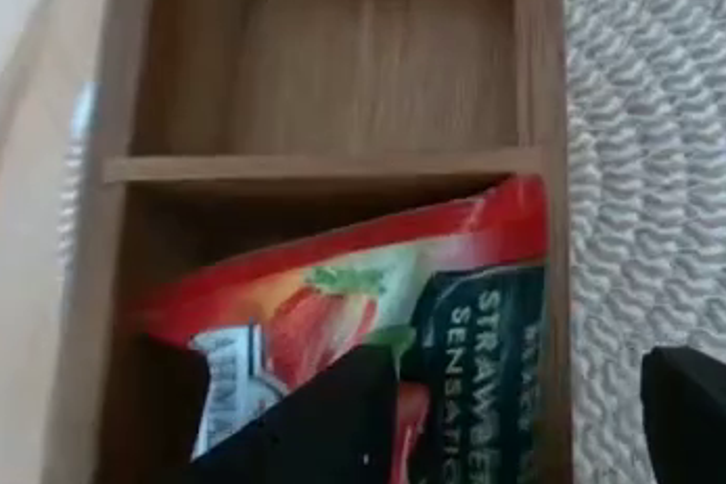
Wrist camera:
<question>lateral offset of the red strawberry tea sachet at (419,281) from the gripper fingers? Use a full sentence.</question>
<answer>I need to move sideways to line up with the red strawberry tea sachet at (419,281), and the move is 16 millimetres to the left.</answer>
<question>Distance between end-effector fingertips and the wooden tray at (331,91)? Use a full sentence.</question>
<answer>The distance separating the wooden tray from the fingertips is 78 millimetres.</answer>
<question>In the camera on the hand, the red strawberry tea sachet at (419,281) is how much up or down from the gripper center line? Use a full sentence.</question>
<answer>In the tool frame, the up-or-down offset from the tool line to the red strawberry tea sachet at (419,281) is 13 millimetres up.</answer>
